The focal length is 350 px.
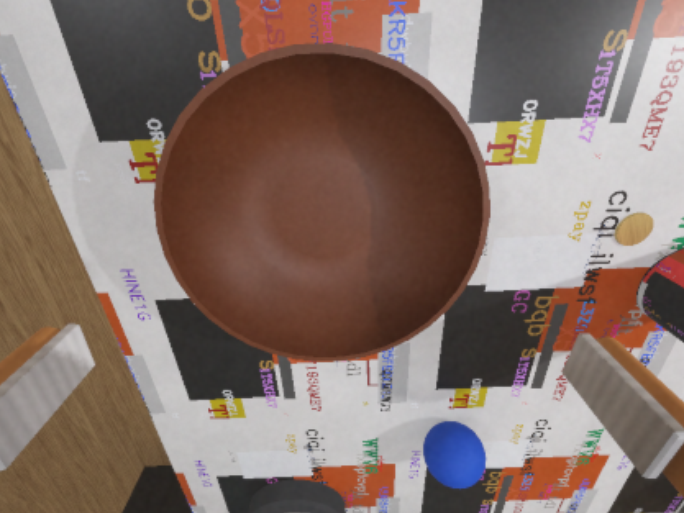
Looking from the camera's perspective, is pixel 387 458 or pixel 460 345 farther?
pixel 387 458

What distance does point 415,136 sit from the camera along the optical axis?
162mm

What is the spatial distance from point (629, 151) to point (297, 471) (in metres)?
0.325

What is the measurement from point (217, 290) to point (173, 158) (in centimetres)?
7.0

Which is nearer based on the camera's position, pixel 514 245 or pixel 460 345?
pixel 514 245

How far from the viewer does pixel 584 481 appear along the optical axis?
31.2 centimetres

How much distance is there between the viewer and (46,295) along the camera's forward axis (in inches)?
44.34

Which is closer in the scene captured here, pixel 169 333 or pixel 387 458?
pixel 169 333

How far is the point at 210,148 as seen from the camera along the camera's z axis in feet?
0.515

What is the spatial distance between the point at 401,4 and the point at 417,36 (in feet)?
0.047

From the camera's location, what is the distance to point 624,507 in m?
0.332

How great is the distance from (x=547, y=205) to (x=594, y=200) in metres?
0.026

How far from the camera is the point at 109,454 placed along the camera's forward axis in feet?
4.874

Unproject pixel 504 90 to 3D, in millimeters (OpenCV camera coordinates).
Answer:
(77, -79, 170)

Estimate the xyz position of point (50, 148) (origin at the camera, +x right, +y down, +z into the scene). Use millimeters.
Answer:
(-147, -54, 175)

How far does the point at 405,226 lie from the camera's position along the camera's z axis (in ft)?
0.627

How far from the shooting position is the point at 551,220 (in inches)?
7.86
